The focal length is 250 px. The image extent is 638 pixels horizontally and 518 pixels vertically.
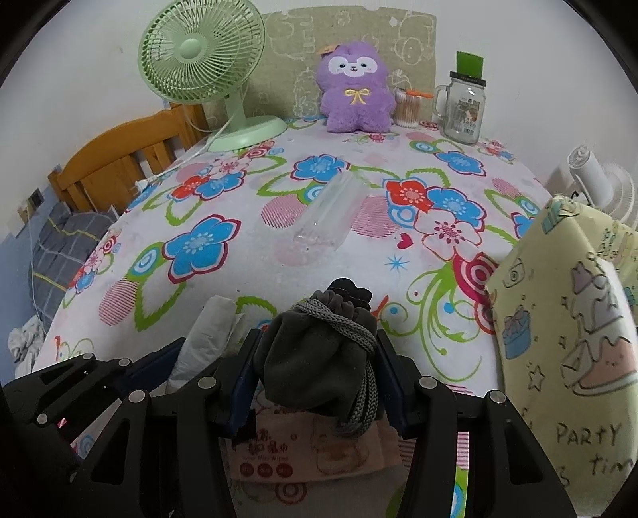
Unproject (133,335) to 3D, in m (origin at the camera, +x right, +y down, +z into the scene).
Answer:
(-0.157, 0.054, 0.162)

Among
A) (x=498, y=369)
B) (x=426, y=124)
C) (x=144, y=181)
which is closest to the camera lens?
(x=498, y=369)

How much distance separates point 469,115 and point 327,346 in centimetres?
46.7

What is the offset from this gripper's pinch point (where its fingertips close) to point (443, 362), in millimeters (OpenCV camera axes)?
(78, 20, 3)

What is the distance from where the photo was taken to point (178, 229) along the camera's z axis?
0.810ft

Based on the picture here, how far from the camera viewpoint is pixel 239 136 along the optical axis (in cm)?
38.4

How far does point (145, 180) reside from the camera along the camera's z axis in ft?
1.134

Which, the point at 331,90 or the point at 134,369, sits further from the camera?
the point at 331,90

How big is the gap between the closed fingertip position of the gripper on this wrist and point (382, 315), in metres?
0.053

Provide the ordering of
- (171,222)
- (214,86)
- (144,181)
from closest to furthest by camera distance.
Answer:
(171,222)
(214,86)
(144,181)

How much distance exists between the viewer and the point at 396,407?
7.2cm

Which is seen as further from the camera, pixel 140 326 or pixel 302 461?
pixel 140 326

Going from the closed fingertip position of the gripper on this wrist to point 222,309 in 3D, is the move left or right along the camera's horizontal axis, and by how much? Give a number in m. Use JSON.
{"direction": "left", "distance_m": 0.057}

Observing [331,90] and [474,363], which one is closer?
[474,363]

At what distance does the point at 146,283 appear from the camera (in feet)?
0.650

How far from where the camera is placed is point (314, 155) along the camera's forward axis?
0.328 meters

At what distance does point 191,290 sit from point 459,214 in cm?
26.7

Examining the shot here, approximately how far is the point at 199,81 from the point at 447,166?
15.60 inches

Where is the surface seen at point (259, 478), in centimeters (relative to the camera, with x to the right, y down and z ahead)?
(-3.0, 10.8, 9.3)

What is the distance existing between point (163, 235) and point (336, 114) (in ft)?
1.108

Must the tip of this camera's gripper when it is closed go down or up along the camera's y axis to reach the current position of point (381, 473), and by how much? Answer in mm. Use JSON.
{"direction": "down", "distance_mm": 71}

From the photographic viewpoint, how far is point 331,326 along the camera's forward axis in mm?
96

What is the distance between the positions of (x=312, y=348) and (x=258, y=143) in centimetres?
41.9

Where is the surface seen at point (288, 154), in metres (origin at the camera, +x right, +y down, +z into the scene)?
(-0.043, -0.181, 0.342)

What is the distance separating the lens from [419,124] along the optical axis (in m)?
0.423

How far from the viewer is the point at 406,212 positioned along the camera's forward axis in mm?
226
